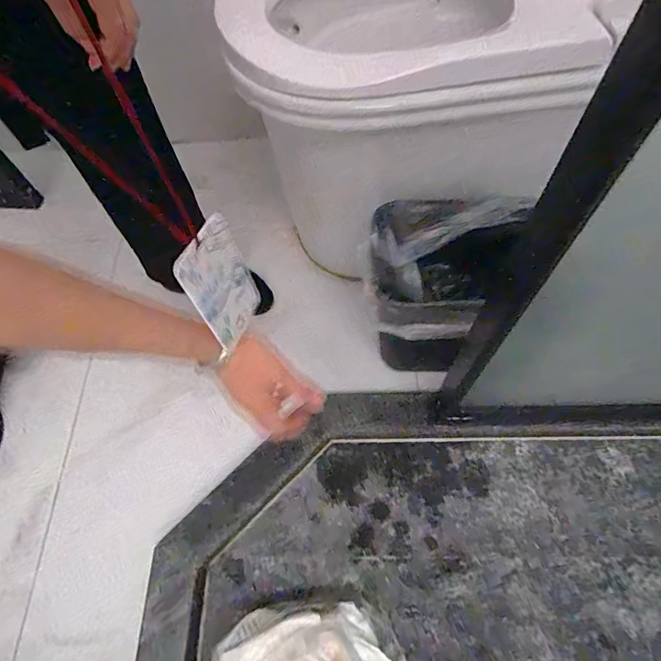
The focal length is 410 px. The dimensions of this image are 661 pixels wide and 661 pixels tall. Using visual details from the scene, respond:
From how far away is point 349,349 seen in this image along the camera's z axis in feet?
2.605

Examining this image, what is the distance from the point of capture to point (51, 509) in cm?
64.9

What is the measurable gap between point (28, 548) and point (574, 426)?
2.765 feet

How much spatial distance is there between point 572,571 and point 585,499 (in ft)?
0.321

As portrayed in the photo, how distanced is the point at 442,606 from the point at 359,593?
11.1 centimetres

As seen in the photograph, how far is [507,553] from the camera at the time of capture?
564 millimetres

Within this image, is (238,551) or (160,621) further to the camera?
(238,551)

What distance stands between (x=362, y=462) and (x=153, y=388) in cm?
38.1

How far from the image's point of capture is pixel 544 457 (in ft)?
2.018

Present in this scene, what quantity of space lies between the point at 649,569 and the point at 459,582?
25.1 centimetres

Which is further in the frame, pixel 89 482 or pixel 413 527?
pixel 89 482

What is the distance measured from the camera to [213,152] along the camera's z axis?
756 millimetres

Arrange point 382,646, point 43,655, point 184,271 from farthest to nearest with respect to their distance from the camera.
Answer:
point 43,655 > point 382,646 > point 184,271

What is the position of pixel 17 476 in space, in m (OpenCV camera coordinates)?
(-0.503, 0.234, 0.665)

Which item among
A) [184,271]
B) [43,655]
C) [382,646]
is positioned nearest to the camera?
[184,271]

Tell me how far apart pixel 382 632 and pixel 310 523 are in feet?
0.518

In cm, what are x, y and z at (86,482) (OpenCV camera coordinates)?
(-39.2, 24.4, 66.5)

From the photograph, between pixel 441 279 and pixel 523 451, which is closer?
pixel 441 279

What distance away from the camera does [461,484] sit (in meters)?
0.606

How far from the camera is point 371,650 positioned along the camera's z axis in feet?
1.583

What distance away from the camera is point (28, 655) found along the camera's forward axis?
22.28 inches

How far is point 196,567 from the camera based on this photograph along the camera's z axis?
0.542 meters

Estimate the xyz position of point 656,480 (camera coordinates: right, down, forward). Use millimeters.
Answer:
(468, 216, 595)
